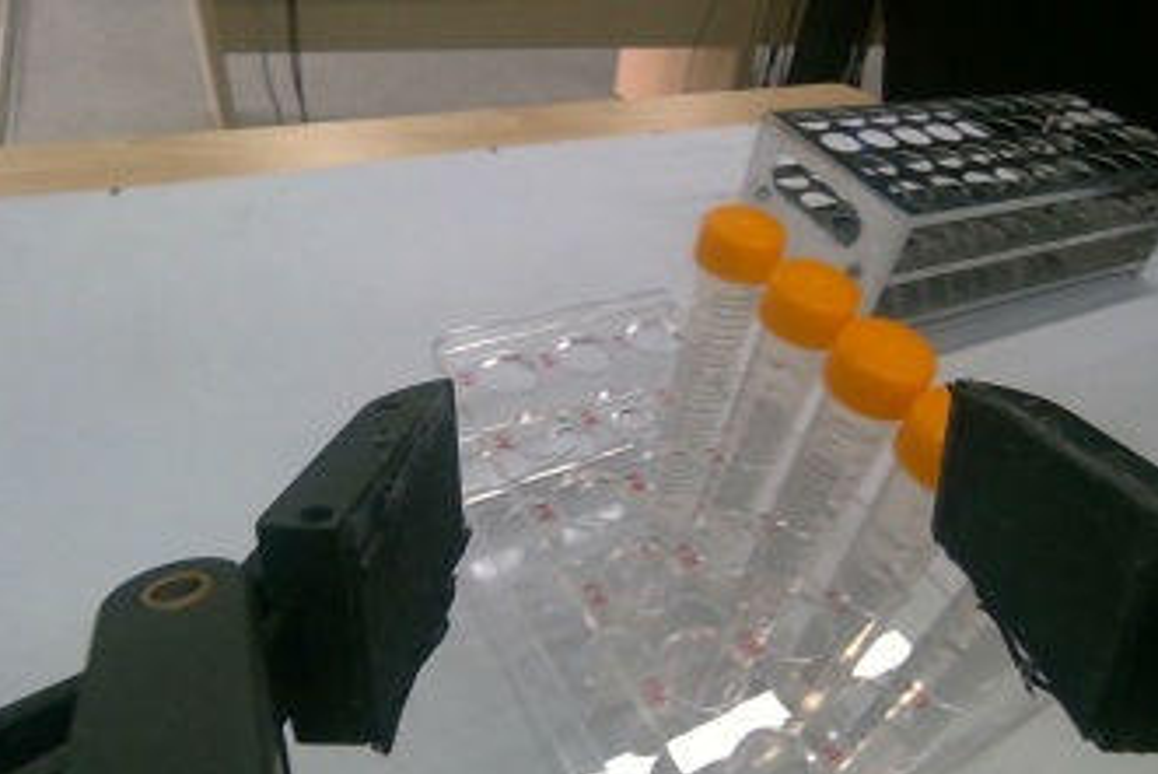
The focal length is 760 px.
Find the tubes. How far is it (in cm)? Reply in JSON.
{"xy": [809, 306], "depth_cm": 16.1}
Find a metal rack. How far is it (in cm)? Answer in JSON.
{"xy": [1002, 194], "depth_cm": 33.8}
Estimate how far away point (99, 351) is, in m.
0.288
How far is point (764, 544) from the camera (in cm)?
17.9
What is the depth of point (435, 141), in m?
0.499
